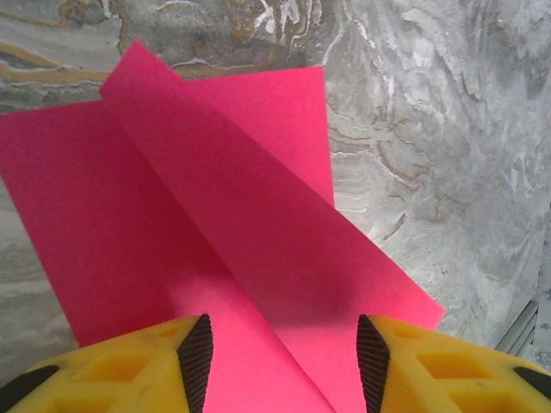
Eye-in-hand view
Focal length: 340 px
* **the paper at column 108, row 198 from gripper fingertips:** 6 centimeters
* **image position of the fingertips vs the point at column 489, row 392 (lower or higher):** higher
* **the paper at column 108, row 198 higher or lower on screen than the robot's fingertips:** higher
